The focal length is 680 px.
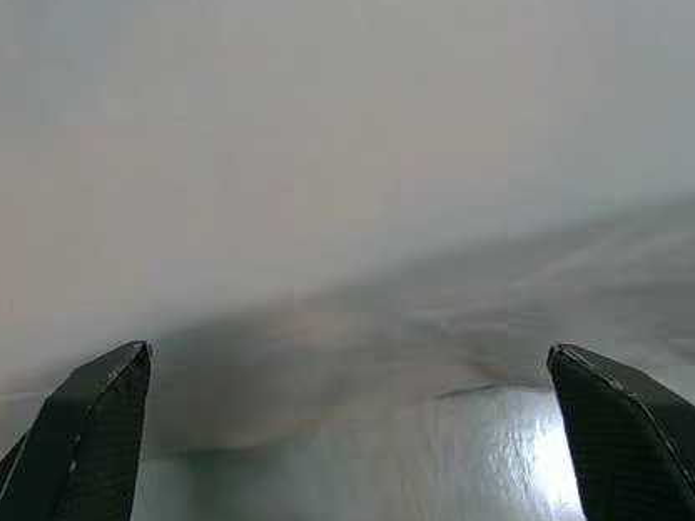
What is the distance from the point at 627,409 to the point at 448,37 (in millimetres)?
268

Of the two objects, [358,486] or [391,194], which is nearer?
[391,194]

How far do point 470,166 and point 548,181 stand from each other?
0.035m

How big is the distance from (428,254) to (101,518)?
26.3 cm

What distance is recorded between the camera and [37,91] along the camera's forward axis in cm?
35.3

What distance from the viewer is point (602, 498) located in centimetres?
9.7

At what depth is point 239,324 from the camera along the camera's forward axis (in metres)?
0.338

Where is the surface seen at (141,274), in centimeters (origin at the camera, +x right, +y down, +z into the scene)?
(-10.0, 0.7, 32.3)

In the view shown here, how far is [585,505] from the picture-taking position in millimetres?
105

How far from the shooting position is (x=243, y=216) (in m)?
0.320

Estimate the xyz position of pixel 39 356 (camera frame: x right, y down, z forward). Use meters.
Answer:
(-0.154, 0.048, 0.328)

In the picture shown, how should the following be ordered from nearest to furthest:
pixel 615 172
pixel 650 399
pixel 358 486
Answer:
pixel 650 399 → pixel 615 172 → pixel 358 486

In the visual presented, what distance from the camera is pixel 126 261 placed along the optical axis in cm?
32.4

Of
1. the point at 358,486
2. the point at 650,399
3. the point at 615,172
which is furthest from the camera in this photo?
the point at 358,486

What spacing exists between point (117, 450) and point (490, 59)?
0.278 m

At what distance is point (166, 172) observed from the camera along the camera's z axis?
12.95 inches

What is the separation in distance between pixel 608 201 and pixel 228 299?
0.598 feet

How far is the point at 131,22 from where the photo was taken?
1.175 feet

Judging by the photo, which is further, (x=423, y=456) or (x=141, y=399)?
(x=423, y=456)

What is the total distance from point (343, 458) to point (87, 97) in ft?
1.562

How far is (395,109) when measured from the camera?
1.053 ft

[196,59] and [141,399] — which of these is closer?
[141,399]

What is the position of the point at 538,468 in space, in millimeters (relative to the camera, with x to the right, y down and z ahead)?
(184, 201, 666)
